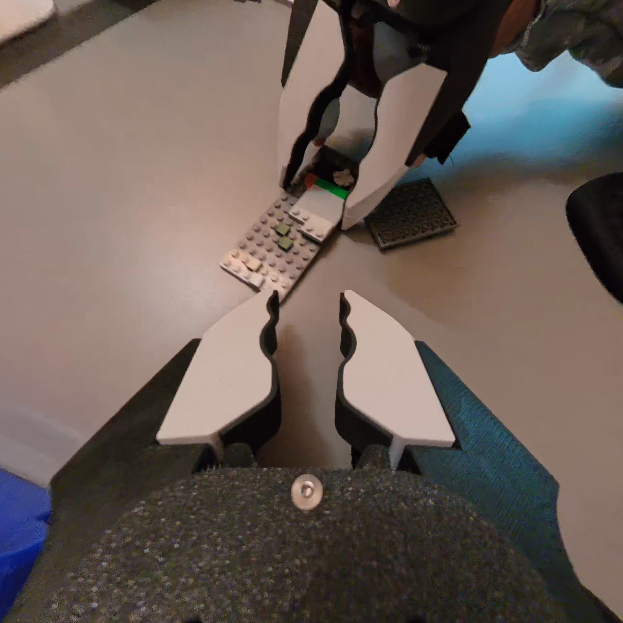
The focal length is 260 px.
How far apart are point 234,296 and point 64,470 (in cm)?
11.7

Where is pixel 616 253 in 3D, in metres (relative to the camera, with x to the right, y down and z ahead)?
(0.214, -0.041, 0.184)

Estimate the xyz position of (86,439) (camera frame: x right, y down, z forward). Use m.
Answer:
(-0.116, 0.066, 0.134)

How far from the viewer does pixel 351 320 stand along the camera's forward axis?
0.104 m

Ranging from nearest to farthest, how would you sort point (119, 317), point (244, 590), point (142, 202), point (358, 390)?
point (244, 590) → point (358, 390) → point (119, 317) → point (142, 202)

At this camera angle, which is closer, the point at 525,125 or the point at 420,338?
the point at 420,338

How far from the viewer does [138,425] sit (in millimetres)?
64

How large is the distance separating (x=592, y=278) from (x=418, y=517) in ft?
0.804

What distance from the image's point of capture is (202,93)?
22.7cm

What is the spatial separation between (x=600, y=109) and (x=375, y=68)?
0.280m

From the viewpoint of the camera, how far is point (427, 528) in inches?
1.76

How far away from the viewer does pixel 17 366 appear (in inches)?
5.63

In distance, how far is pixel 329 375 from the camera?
155 millimetres

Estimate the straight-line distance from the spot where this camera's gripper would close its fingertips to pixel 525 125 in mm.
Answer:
281

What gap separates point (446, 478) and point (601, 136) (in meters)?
0.375

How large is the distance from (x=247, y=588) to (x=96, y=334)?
0.165 m

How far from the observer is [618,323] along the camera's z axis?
181 mm

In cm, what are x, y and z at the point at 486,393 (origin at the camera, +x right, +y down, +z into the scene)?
(10.6, 4.9, 15.8)

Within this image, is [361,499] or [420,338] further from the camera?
[420,338]

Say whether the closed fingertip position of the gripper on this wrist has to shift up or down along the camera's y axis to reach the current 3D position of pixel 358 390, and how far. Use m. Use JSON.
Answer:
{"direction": "down", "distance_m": 0.032}

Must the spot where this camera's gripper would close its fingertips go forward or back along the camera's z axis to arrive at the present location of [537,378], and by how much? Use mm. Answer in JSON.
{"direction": "forward", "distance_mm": 19}

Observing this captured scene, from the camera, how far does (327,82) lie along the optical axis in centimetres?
14.5

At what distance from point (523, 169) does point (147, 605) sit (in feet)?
1.067

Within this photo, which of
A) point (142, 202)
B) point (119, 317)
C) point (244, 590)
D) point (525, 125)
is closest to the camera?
point (244, 590)

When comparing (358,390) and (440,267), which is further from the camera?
(440,267)

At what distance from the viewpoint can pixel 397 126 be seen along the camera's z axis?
0.140m

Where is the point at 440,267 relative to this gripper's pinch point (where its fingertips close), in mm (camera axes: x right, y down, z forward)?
(93, -22, 43)
